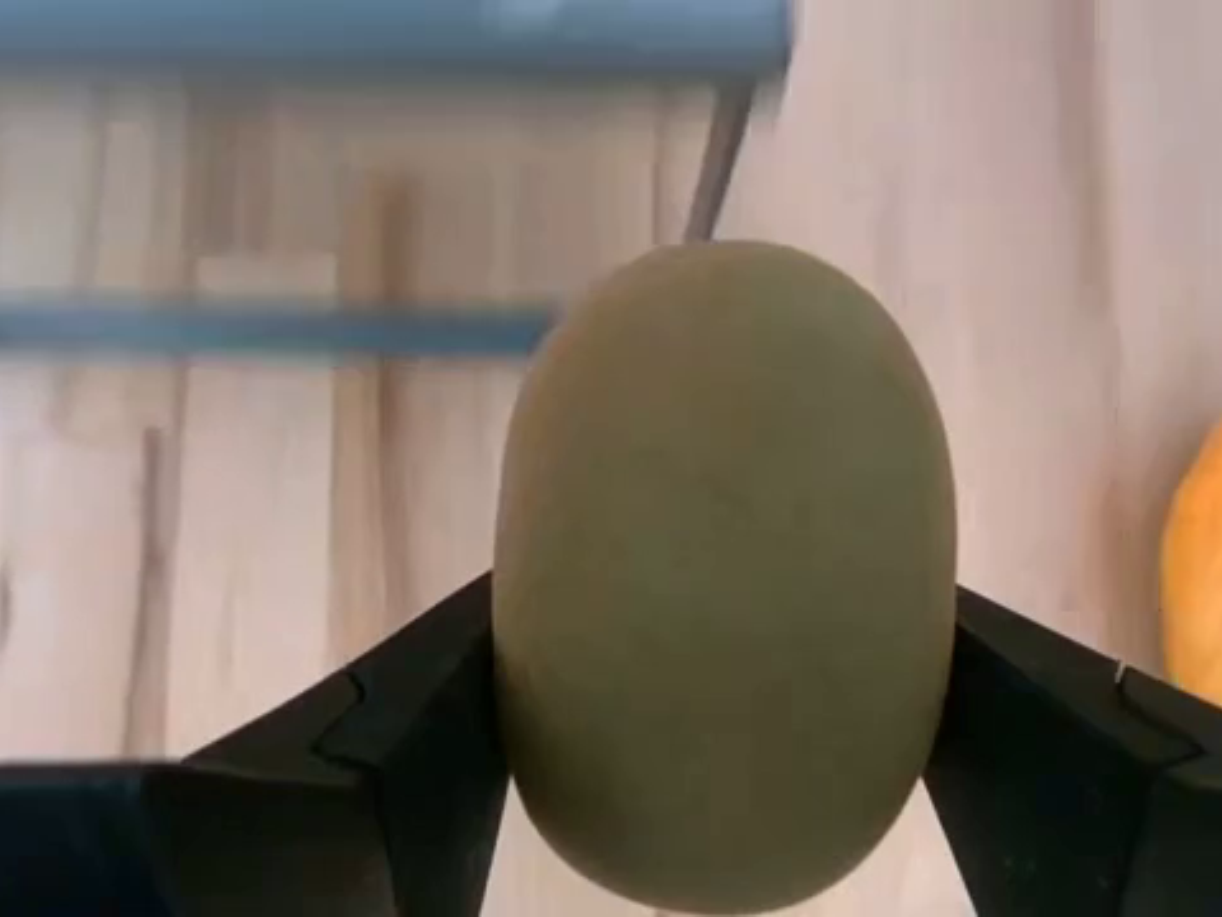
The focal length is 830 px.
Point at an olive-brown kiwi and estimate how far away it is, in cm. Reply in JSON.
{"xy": [724, 574], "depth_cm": 7.3}
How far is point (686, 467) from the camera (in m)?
0.074
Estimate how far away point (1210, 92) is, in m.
0.251
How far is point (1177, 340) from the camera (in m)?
0.243
